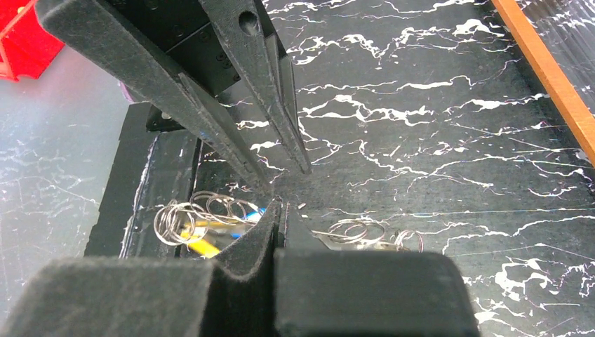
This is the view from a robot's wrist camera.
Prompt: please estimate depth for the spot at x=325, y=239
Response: about 0.308m

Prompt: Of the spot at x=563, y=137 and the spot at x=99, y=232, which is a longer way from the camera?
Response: the spot at x=99, y=232

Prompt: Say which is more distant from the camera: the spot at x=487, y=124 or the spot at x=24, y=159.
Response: the spot at x=24, y=159

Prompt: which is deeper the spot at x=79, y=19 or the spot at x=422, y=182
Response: the spot at x=422, y=182

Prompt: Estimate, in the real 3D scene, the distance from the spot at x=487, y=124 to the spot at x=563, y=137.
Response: about 0.069m

